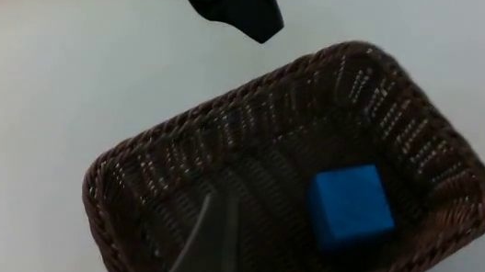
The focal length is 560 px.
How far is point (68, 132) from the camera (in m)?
0.52
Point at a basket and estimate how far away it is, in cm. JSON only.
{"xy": [343, 106], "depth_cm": 53.6}
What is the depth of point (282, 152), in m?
0.51
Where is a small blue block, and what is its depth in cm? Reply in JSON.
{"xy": [347, 201], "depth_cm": 42.8}
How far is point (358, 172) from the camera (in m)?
0.44
